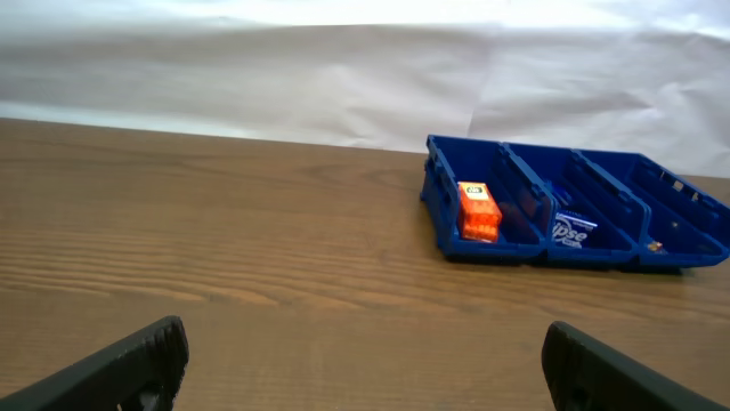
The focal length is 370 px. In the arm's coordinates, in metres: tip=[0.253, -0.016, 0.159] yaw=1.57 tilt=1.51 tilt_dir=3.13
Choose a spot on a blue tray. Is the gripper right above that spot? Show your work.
Blue tray: pixel (605, 183)
Where the gripper would land: below the image
Gap right in the image: about 0.273 m
Gap up in the image: about 0.327 m
Image right, in the arm's axes = (cos(yaw), sin(yaw)) = (cos(1.57), sin(1.57)) = (0.001, 1.000)
Image up, in the arm's axes = (-sin(yaw), cos(yaw)) = (-1.000, 0.001)
Move = gap right * image right + gap up * image up = 0.273 * (0.001, 1.000) + 0.327 * (-1.000, 0.001) = (-0.327, 0.273) m
Goal = tip + move = (0.253, -0.016) + (-0.327, 0.273) = (-0.074, 0.257) m
Length of the move = sqrt((-0.327)^2 + 0.273^2) = 0.426 m
Lined up (within 0.02 m)? 0.426 >= 0.02, so no
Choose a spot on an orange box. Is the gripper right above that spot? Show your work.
Orange box: pixel (480, 215)
Where the gripper would land: below the image
Gap right in the image: about 0.130 m
Gap up in the image: about 0.284 m
Image right, in the arm's axes = (cos(yaw), sin(yaw)) = (cos(1.57), sin(1.57)) = (0.001, 1.000)
Image up, in the arm's axes = (-sin(yaw), cos(yaw)) = (-1.000, 0.001)
Move = gap right * image right + gap up * image up = 0.130 * (0.001, 1.000) + 0.284 * (-1.000, 0.001) = (-0.284, 0.130) m
Goal = tip + move = (0.253, -0.016) + (-0.284, 0.130) = (-0.031, 0.114) m
Length of the move = sqrt((-0.284)^2 + 0.130^2) = 0.312 m
Lined up (within 0.02 m)? 0.312 >= 0.02, so no
